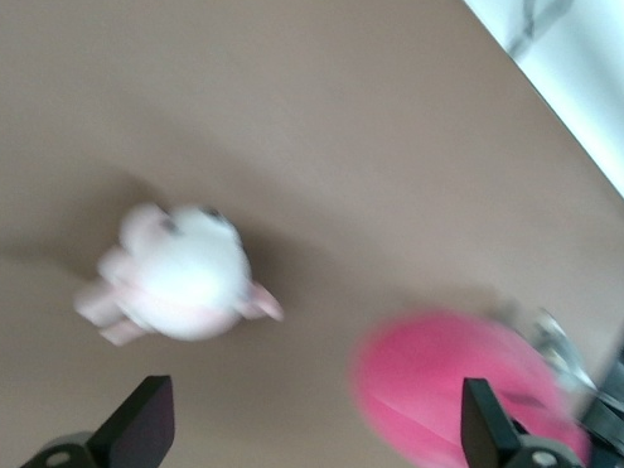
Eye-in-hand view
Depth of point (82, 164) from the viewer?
About 0.488 m

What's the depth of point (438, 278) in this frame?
About 0.774 m

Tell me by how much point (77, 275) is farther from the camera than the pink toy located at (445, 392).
About 0.265 m

